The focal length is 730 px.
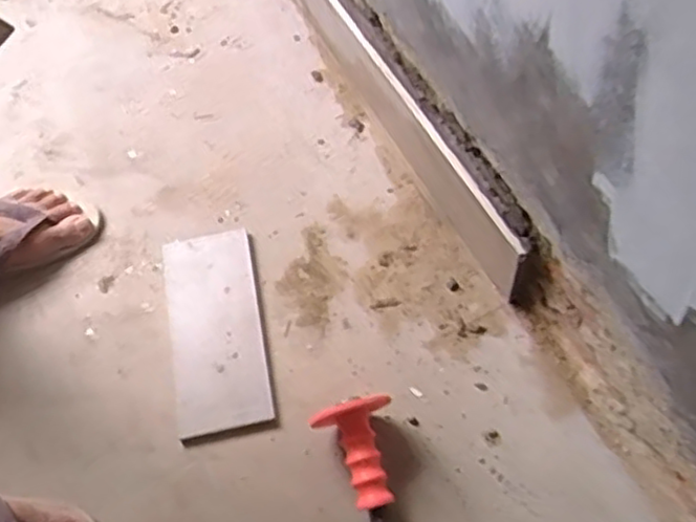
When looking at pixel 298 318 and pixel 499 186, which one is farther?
pixel 298 318

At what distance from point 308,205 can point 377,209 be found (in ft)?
0.260

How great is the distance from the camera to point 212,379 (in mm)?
734

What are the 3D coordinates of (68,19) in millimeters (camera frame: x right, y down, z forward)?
(-388, -336, 1030)

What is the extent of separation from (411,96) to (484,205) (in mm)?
153

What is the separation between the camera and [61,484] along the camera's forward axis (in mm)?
693

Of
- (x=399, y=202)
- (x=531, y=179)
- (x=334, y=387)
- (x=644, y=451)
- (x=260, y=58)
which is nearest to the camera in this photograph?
(x=531, y=179)

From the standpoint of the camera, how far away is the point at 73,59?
99.9 cm

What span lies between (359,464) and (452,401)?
11.8 centimetres

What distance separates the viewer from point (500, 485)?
26.27 inches

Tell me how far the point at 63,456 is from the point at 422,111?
19.44 inches

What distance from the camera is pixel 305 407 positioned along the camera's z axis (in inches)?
28.13

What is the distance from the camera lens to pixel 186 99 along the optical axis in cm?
93.3

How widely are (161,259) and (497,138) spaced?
1.337ft

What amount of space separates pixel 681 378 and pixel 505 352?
9.94 inches

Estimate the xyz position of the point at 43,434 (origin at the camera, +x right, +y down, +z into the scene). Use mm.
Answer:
(-297, 169, 723)

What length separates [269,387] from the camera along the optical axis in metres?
0.726

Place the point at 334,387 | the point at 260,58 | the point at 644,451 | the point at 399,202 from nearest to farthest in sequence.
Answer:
the point at 644,451
the point at 334,387
the point at 399,202
the point at 260,58

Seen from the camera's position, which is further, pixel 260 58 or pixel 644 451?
pixel 260 58

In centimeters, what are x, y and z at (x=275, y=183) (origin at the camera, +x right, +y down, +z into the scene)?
(-8.5, -9.0, 85.7)

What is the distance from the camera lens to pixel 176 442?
712mm

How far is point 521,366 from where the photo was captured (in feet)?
2.363

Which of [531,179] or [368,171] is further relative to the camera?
[368,171]
